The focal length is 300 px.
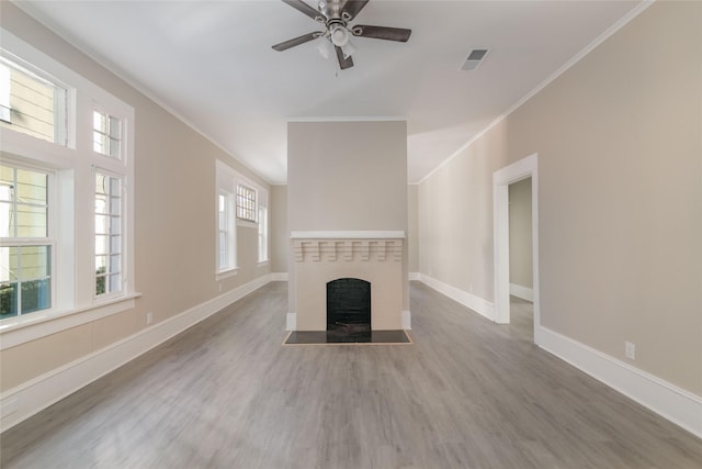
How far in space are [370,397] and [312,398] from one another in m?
0.46

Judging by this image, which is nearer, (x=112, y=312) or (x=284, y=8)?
(x=284, y=8)

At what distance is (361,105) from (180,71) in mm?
1991

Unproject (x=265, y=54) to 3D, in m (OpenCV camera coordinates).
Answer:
(-0.77, -1.62, 2.73)

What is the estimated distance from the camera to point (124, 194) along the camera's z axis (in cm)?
310

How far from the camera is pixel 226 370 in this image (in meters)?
2.90

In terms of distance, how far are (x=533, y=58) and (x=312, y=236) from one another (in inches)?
120

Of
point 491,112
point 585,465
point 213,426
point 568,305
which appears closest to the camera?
point 585,465

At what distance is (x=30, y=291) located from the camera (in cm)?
229

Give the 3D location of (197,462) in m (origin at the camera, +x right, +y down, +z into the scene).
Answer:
(-0.86, 1.28, 1.70)

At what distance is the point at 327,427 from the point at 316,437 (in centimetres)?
12

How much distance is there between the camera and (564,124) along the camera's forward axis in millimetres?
3057

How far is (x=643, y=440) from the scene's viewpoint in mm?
1860

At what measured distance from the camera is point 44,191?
7.98ft

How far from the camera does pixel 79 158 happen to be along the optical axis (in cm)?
258

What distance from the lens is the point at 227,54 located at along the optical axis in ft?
8.91

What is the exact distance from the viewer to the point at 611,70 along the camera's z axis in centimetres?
252

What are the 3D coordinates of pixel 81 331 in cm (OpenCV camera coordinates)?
(-230, 82, 259)

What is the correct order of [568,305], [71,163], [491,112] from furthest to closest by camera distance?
[491,112]
[568,305]
[71,163]

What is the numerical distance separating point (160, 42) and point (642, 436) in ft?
14.8

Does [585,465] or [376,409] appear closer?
[585,465]

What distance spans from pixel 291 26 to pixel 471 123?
9.91 ft

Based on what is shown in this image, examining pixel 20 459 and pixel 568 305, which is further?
pixel 568 305
